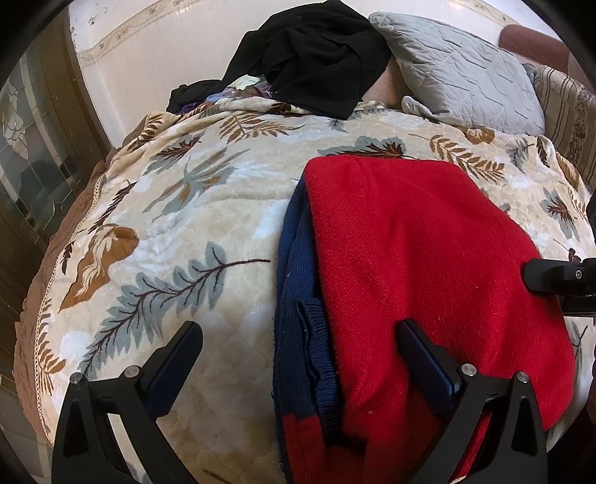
So how far is the spot at (231, 448) from the spot at (402, 331)? Give it in m.
=> 0.120 m
what depth is the spot at (358, 377) at
Give it in m.
=> 0.084 m
Which one is farther, camera-wise: the spot at (244, 107) or the spot at (156, 366)?
=> the spot at (244, 107)
whats closer to the camera the spot at (402, 331) or the spot at (449, 109)
=> the spot at (402, 331)
How far away from the viewer does the spot at (231, 448) sit? Give it in m.
=> 0.098 m
